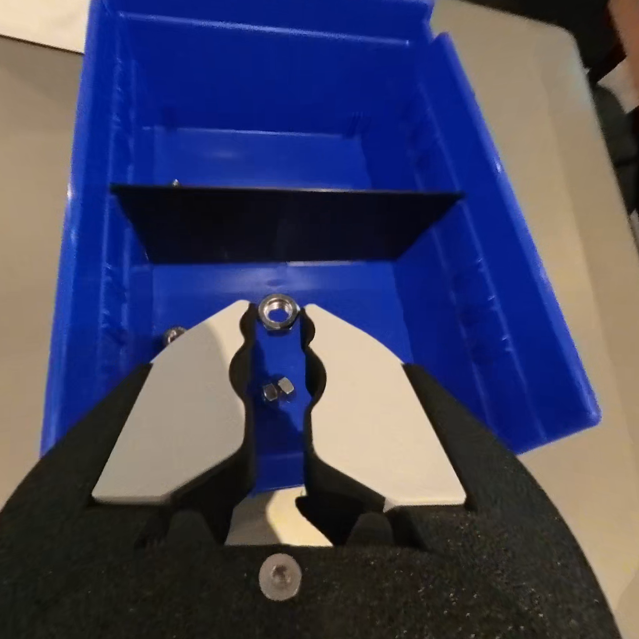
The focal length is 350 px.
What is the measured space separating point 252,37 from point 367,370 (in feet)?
0.86

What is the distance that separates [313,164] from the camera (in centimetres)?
31.2

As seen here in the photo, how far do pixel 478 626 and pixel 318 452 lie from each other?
0.03m

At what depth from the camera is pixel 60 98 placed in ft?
0.90

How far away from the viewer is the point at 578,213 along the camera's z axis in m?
0.37

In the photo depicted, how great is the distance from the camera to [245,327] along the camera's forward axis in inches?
4.35

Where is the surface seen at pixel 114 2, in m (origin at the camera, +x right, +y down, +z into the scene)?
(-0.126, -0.191, 0.208)

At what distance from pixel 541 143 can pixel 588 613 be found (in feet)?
1.49

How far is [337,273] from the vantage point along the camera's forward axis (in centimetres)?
27.6

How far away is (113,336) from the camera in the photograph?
158 millimetres

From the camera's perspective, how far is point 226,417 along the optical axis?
75 mm

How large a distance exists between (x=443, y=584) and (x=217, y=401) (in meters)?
0.05

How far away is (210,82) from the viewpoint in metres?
0.27

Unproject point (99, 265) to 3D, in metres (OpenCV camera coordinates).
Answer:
(-0.101, -0.025, 0.151)

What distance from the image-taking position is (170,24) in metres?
0.23

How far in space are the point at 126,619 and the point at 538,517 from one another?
65 millimetres

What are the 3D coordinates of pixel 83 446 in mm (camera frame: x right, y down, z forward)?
(-48, 26, 65)

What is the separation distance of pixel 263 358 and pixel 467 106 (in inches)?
7.68
